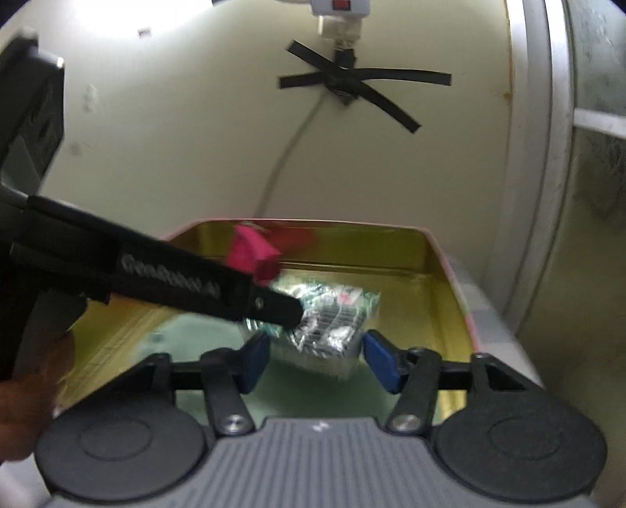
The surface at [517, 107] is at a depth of 29 centimetres.
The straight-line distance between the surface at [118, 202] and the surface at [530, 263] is 71 centimetres.
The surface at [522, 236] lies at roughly 35 centimetres from the camera.
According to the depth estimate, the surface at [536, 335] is 32 centimetres from the camera.
